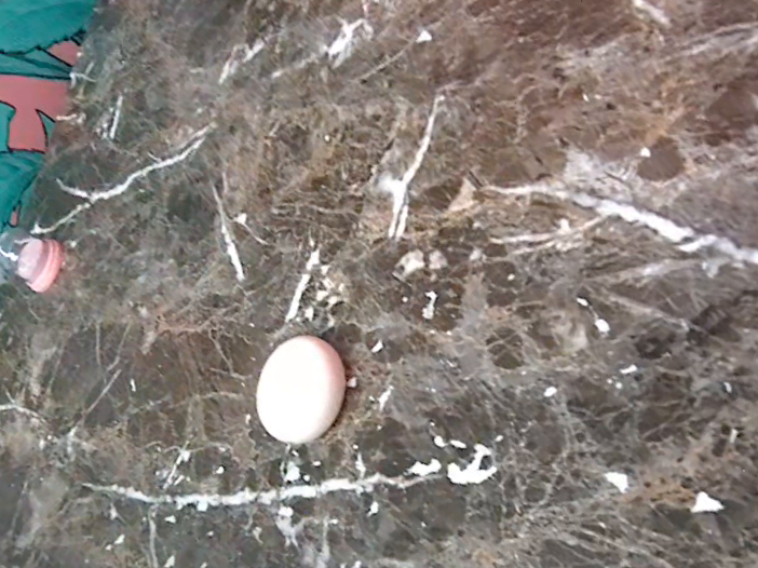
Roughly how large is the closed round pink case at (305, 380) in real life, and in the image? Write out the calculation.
Physical span ≈ 5.0 cm
Edges: (282, 442), (321, 338)
Apparent span = √((321 - 282)² + (442 - 338)²) = 111 px
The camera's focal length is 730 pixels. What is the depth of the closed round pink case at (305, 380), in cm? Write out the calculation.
Depth = focal length · physical span / apparent span = 730 · 5.0 / 111 = 32.9 cm
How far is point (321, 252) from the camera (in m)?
0.387
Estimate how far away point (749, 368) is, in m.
0.229
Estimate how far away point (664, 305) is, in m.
0.254
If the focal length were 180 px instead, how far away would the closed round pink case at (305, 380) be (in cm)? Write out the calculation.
Depth = focal length · physical span / apparent span = 180 · 5.0 / 111 = 8.1 cm
